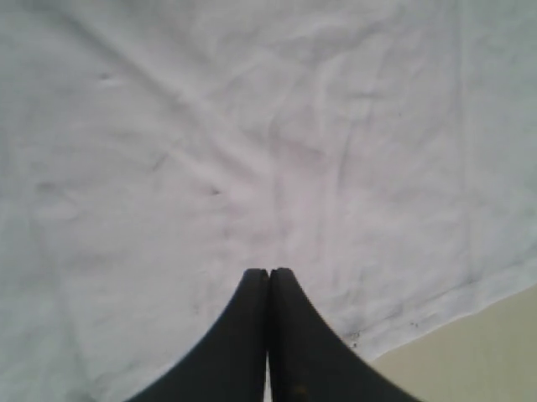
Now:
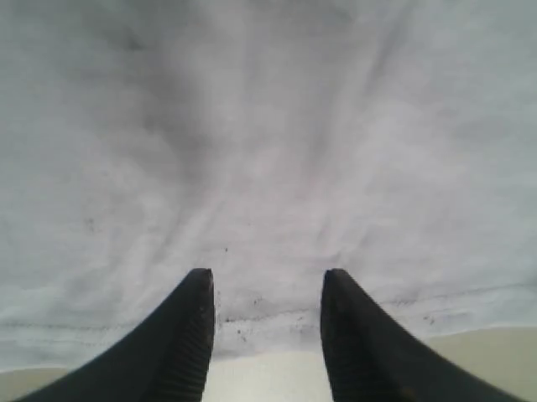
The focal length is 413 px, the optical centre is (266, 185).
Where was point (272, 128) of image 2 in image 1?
[294, 222]
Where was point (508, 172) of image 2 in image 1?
[427, 217]
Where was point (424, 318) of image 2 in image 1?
[411, 324]
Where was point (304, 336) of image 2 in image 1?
hidden
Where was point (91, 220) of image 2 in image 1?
[199, 304]
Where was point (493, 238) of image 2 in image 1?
[433, 258]
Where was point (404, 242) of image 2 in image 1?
[384, 273]
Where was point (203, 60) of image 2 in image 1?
[252, 194]
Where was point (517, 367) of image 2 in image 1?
[481, 347]
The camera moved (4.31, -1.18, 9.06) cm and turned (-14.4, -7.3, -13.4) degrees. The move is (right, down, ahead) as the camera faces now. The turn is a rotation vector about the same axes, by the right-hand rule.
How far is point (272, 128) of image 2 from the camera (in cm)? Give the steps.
Match in image 1: (294, 222)
Lens distortion: small
Without the rotation = (294, 222) rotated by (14.4, 7.3, 13.4) degrees = (350, 130)
Parallax in x = 350 - 272 = 78 px
Pixels from centre = 350 - 266 = 84 px
Depth = (focal length * move right - pixels from centre * move ahead) / parallax = (413 * 4.31 - 84 * 9.06) / 78 = (1780.03 - 761.04) / 78 = 1018.99 / 78 = 13.1 cm
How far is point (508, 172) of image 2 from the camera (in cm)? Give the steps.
Match in image 1: (427, 217)
Lens distortion: small
Without the rotation = (427, 217) rotated by (14.4, 7.3, 13.4) degrees = (491, 158)
Parallax in x = 491 - 508 = -17 px
Pixels from centre = 491 - 266 = 225 px
Depth = (focal length * move right - pixels from centre * move ahead) / parallax = (413 * 4.31 - 225 * 9.06) / (-17) = (1780.03 - 2038.5) / (-17) = -258.47 / (-17) = 15.2 cm
